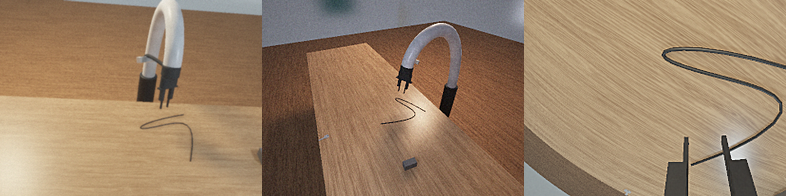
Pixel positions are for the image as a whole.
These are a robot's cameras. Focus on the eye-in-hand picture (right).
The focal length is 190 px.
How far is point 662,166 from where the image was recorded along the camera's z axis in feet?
1.317

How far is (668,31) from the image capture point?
227 millimetres

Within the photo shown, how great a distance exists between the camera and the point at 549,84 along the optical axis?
365 mm

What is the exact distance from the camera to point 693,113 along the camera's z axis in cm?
28.9

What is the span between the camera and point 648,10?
218mm

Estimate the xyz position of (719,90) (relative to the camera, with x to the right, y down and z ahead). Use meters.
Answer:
(0.088, -0.009, 0.253)

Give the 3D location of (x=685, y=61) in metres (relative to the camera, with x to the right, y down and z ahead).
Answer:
(0.040, -0.048, 0.243)

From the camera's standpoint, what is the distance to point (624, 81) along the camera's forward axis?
29.3cm

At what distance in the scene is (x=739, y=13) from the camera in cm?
18.6

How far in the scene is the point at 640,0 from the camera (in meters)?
0.214

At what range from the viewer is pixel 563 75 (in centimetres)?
33.3
